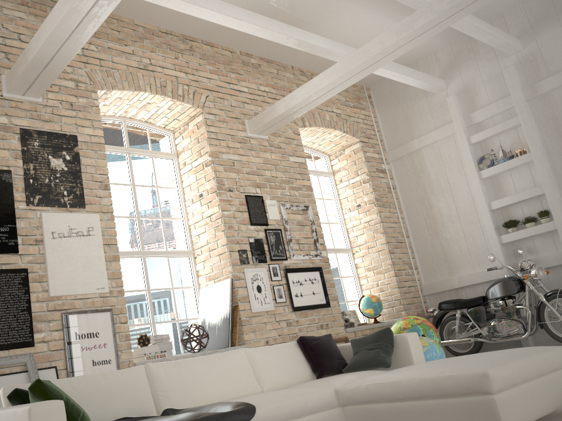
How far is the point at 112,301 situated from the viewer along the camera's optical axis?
5.19m

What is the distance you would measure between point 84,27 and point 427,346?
4588mm

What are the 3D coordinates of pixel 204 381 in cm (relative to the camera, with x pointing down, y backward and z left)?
(125, -402, 56)

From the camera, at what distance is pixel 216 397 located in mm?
4025

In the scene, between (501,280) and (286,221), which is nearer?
(286,221)

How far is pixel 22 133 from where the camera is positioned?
5055 mm

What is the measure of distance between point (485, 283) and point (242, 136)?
4.15 m

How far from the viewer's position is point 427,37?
593 centimetres

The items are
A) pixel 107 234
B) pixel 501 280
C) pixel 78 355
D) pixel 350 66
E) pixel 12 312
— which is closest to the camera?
pixel 12 312

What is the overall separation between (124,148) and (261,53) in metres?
2.55

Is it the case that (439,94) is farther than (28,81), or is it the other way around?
(439,94)

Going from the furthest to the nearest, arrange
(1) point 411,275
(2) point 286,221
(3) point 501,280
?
(1) point 411,275
(3) point 501,280
(2) point 286,221

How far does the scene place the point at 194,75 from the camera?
274 inches

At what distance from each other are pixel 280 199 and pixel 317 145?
2.17 meters

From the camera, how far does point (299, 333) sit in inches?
269

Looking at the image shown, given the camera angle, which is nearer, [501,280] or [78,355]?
[78,355]

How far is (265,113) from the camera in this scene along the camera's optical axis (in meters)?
7.11

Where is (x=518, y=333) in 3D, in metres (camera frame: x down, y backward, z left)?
(1.59, -7.63, -3.04)

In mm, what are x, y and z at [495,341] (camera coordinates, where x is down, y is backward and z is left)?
(1753, -7844, -2834)

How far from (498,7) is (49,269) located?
7021 mm

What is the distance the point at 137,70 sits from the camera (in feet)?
20.7

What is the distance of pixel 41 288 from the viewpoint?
473 centimetres

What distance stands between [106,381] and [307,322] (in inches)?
147
